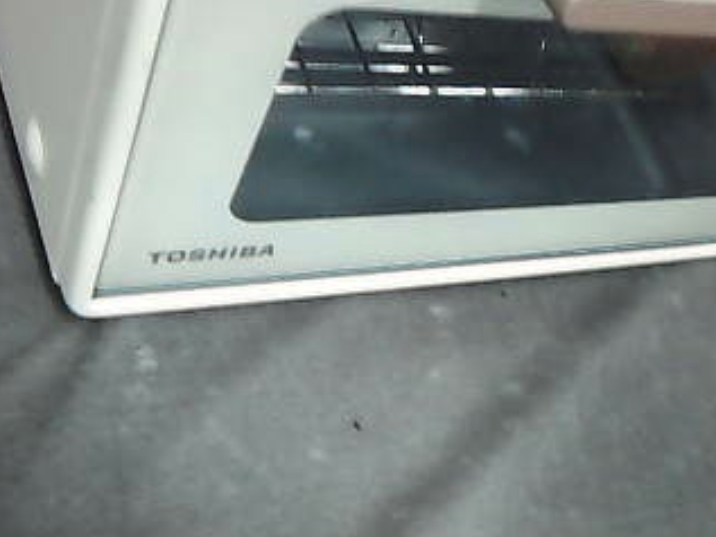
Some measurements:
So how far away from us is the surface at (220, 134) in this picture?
279 millimeters
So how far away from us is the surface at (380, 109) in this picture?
438 millimeters
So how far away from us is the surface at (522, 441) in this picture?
396 millimeters
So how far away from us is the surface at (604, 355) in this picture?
439 millimeters
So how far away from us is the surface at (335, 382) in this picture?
384 millimeters
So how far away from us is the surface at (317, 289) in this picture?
368 millimeters
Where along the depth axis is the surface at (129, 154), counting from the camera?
274 millimeters
